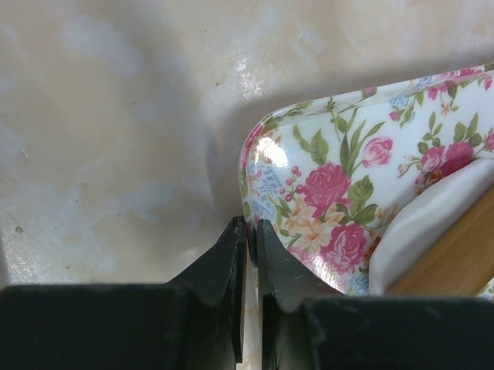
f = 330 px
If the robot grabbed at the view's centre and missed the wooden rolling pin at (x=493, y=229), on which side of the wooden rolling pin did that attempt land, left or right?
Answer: left
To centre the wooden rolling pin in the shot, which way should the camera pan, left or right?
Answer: right
